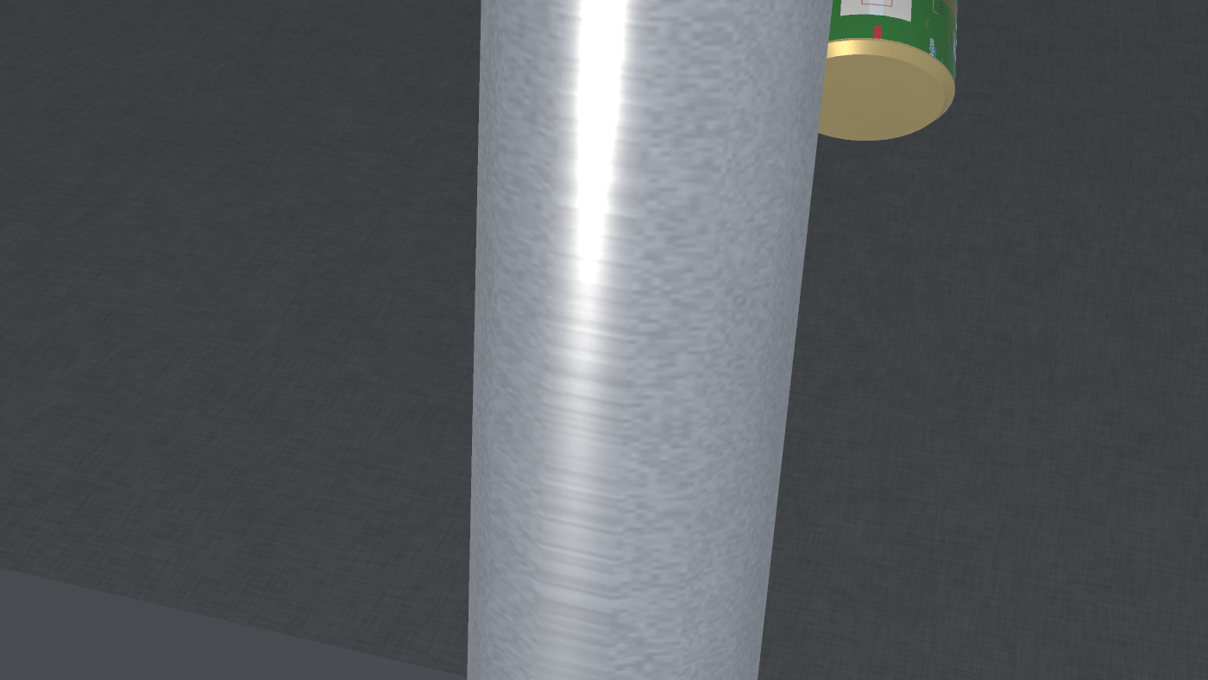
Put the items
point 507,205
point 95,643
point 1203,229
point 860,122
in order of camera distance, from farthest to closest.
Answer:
1. point 1203,229
2. point 860,122
3. point 95,643
4. point 507,205

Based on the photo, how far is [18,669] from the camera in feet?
2.259

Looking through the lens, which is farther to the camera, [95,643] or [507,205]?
[95,643]

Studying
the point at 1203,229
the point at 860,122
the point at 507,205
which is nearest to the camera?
the point at 507,205

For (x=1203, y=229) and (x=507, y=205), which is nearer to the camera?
(x=507, y=205)

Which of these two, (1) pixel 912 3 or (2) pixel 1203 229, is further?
(2) pixel 1203 229

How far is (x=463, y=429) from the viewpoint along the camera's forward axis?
1974 millimetres

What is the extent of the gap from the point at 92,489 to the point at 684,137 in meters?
1.757

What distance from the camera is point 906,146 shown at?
96.52 inches

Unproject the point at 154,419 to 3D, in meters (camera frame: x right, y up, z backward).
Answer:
(-0.497, -0.088, -1.982)

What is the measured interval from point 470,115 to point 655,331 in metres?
2.292

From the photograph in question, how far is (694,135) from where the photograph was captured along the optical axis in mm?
233

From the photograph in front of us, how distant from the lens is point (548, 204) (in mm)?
241

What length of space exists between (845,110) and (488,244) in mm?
505

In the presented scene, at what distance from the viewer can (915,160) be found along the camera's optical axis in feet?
7.951

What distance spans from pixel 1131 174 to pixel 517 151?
7.485 feet

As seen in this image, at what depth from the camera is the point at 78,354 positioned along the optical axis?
6.803 ft

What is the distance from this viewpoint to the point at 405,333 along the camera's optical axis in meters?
2.110

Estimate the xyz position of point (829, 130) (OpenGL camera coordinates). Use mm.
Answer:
(95, 88, -756)

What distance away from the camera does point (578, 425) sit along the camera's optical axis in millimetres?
254

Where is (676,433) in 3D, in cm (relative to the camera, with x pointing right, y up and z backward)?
(1.0, -1.3, -25.3)

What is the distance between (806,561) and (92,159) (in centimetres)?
117.0

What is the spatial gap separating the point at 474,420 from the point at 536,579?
0.086 ft
